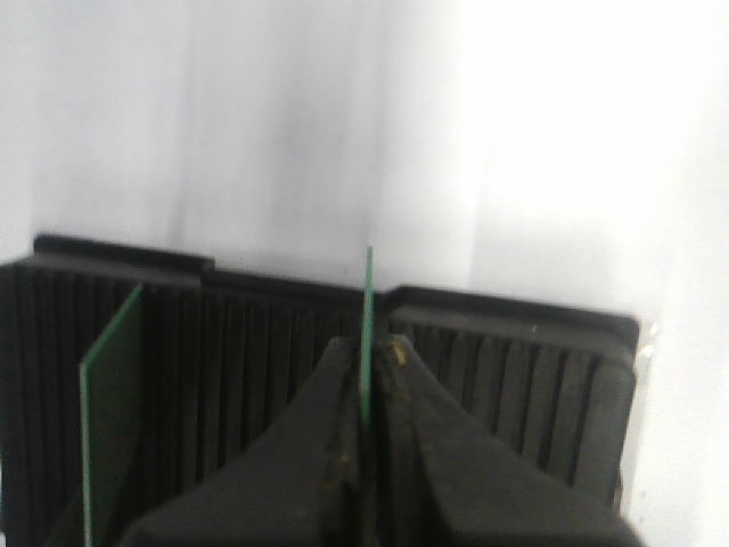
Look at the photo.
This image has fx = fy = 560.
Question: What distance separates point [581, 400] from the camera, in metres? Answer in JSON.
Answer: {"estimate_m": 0.188}

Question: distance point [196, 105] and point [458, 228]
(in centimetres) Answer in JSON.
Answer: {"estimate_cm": 12.7}

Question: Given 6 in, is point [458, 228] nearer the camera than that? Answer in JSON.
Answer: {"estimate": false}

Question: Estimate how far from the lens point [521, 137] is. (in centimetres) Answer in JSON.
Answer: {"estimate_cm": 21.8}

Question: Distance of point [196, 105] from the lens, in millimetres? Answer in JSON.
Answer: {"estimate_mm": 248}

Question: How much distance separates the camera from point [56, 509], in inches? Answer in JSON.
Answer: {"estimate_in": 9.6}

